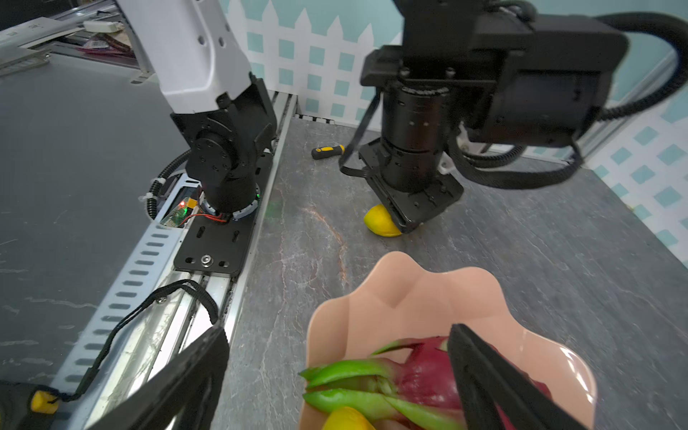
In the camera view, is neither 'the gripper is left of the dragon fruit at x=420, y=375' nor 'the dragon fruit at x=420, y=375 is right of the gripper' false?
yes
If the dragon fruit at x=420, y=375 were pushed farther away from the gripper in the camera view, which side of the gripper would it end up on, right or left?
right
